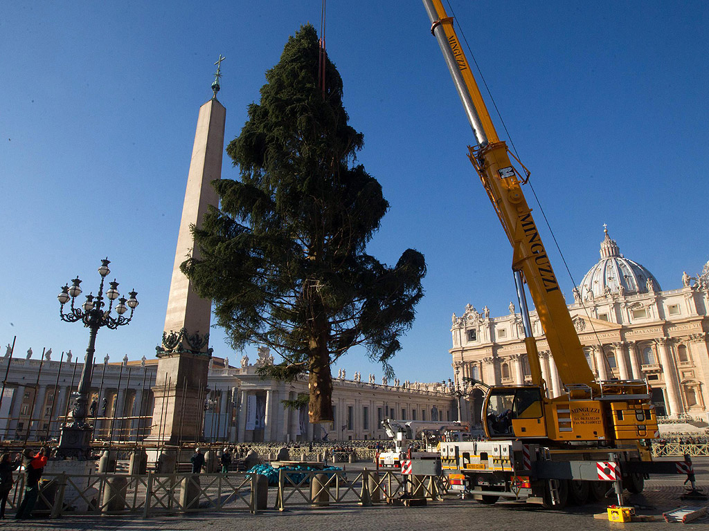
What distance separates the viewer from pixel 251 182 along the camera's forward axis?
1562 cm

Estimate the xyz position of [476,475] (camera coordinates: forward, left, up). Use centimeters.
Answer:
(1080, -265, -459)

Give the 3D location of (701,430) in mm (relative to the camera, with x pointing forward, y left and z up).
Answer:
(46688, -32714, -15589)

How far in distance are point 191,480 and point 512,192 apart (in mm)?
9939

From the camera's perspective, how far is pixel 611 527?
322 inches

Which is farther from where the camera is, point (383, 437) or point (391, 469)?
point (383, 437)

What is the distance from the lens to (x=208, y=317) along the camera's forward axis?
54.1ft

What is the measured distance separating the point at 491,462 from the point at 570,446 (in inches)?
83.8

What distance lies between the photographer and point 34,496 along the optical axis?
8.84 metres

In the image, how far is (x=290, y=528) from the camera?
7953 millimetres

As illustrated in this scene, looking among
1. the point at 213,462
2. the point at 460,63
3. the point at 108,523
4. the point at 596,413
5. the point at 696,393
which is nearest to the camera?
the point at 108,523

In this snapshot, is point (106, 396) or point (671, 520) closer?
point (671, 520)

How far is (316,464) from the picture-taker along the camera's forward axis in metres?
15.1

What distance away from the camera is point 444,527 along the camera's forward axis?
8234 millimetres

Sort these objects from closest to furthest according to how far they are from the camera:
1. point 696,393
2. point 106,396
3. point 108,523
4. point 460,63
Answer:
point 108,523
point 460,63
point 106,396
point 696,393

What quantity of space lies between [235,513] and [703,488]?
511 inches

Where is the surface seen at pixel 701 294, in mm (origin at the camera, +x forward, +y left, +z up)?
(67875, -47559, -4039)

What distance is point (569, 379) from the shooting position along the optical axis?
439 inches

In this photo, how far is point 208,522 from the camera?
28.2 feet

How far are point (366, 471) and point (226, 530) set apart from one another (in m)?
4.39

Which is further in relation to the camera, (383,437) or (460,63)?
(383,437)

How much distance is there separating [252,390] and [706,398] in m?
56.4

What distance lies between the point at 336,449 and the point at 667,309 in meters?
59.2
